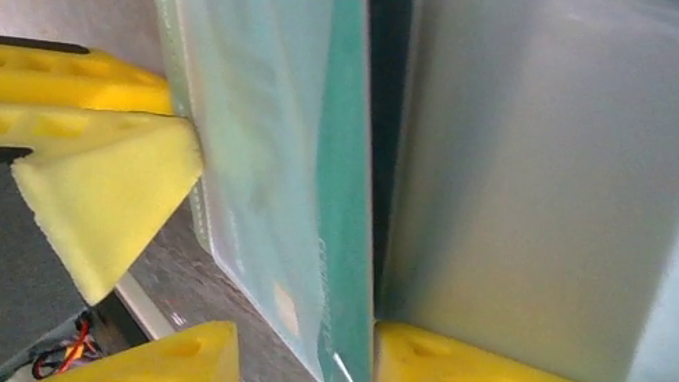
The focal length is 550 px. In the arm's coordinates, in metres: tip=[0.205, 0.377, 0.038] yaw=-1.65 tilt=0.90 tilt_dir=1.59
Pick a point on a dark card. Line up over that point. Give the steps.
Dark card: pixel (393, 79)
Spot straight below the gripper: (339, 325)
Offset right in the picture ~ -0.001 m
Offset up in the picture ~ 0.045 m
Picture right, in the arm's axes = (cos(yaw), sin(yaw)) = (cos(-1.65), sin(-1.65)) = (-0.079, -0.997)
Picture up, in the arm's axes = (-sin(yaw), cos(yaw)) = (0.997, -0.079)
Move = offset right * picture right + offset up * picture up = -0.001 * (-0.079, -0.997) + 0.045 * (0.997, -0.079) = (0.045, -0.003) m
Target = tip + move = (0.205, 0.377) + (0.045, -0.003) = (0.250, 0.374) m
Distance to move = sqrt(0.045**2 + (-0.003)**2) = 0.045 m
Already lined up (within 0.02 m)? 0.045 >= 0.02, so no
